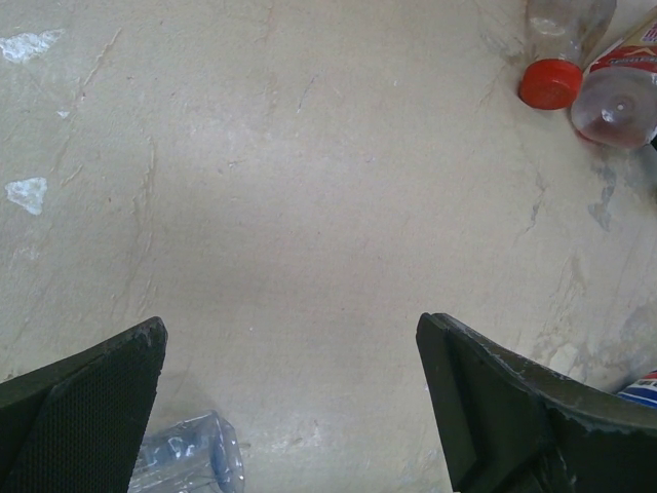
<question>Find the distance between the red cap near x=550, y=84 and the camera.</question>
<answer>32.1 centimetres</answer>
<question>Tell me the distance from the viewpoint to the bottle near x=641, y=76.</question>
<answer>31.0 centimetres</answer>
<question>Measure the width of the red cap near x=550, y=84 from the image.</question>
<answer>4.0 centimetres</answer>
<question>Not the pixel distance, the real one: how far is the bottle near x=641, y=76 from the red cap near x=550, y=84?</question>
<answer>6.0 centimetres</answer>
